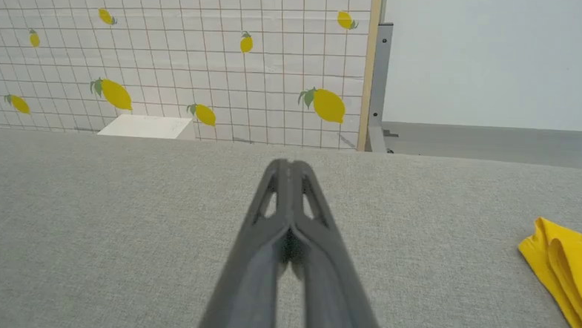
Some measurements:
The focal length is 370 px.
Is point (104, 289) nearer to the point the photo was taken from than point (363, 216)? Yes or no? Yes
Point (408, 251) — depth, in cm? 29.5
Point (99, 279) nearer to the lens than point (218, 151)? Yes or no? Yes
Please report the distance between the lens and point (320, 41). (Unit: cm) 84.5
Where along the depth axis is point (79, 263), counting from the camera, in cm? 28.0
